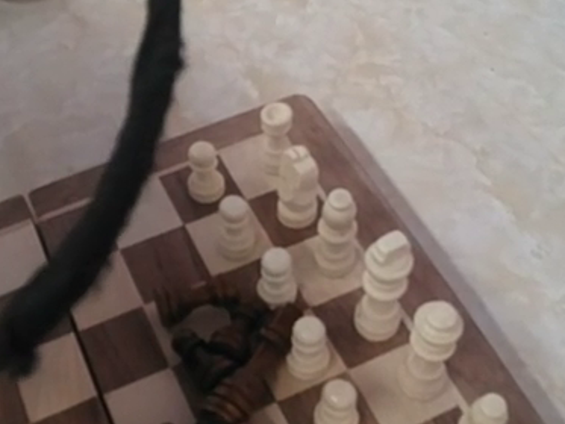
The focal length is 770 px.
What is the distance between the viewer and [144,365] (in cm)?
28.8

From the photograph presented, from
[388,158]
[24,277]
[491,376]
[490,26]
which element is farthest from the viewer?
[490,26]

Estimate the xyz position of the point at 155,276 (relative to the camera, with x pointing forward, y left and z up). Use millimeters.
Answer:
(313, 52, -26)

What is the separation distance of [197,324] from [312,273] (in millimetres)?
52

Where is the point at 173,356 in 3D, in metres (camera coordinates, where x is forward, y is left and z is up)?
(0.290, 0.042, -0.055)

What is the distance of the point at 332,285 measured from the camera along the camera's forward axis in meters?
0.310

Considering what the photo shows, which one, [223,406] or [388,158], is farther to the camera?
[388,158]

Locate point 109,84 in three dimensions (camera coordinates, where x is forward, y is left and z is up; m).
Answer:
(0.425, 0.096, 0.072)

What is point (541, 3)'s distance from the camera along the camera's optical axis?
0.464m

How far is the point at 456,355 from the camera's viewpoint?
0.290 meters

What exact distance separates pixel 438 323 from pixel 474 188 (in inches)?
5.68

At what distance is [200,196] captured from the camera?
0.334 meters

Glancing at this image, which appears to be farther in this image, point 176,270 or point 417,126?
point 417,126

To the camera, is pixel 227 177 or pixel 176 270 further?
pixel 227 177

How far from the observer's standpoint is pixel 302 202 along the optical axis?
0.315 meters

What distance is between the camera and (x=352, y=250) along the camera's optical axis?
1.013 feet

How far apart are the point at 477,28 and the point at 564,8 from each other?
6.2 cm

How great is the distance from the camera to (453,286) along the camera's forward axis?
0.339 meters

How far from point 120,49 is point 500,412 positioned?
0.309 metres

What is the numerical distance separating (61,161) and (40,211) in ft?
0.197

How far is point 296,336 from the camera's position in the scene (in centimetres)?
26.9

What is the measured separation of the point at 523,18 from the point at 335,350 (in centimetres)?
26.7

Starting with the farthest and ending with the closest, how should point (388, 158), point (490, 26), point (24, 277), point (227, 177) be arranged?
point (490, 26) → point (388, 158) → point (227, 177) → point (24, 277)
